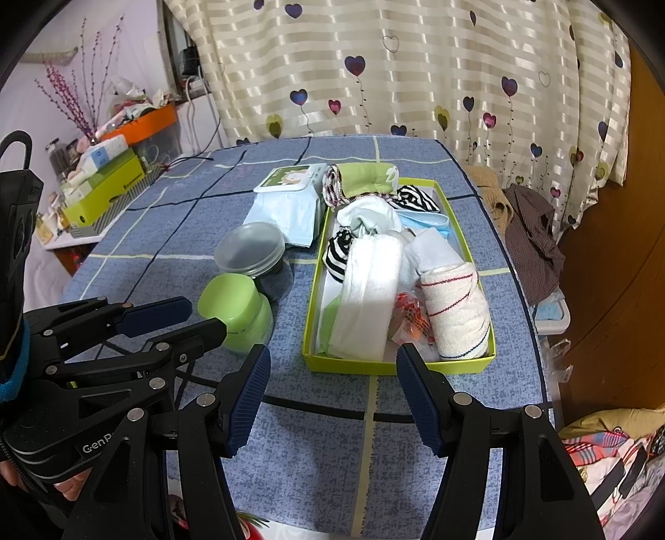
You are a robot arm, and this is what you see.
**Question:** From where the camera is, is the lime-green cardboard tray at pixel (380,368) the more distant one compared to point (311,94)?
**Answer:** no

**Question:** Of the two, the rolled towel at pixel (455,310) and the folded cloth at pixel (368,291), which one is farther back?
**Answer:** the folded cloth

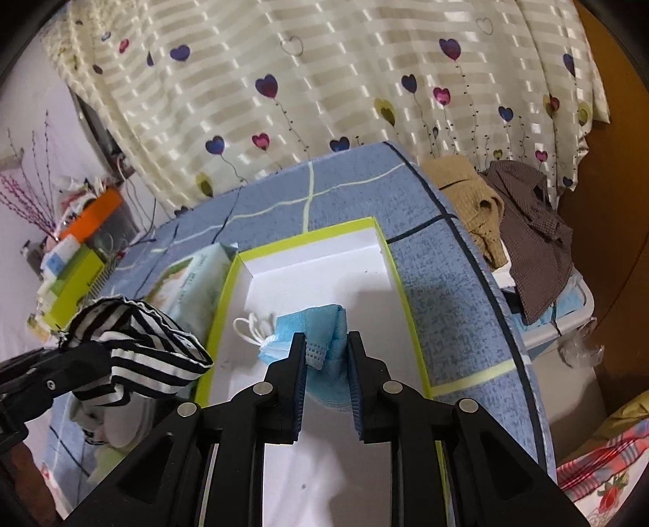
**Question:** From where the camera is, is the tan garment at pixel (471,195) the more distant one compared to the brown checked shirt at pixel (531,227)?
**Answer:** no

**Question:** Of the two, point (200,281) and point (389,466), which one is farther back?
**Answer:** point (200,281)

